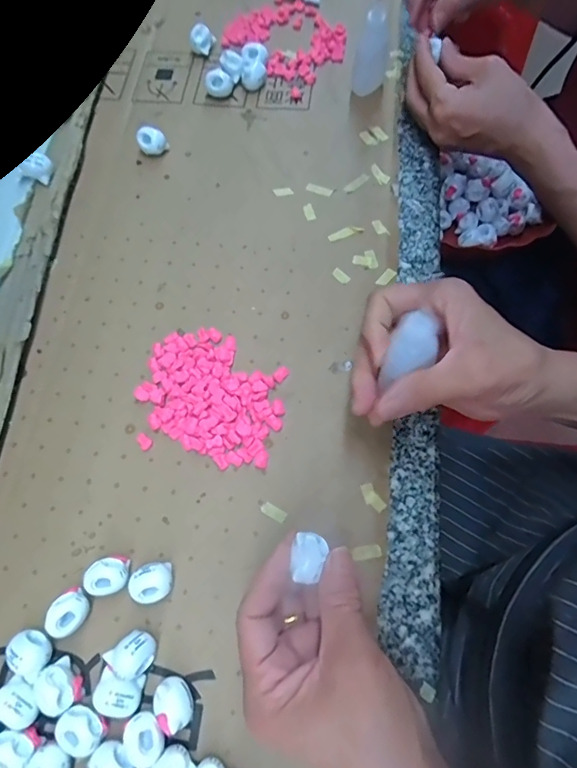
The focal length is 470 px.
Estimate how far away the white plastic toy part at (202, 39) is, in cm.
45.2
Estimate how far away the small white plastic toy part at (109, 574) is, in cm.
29.0
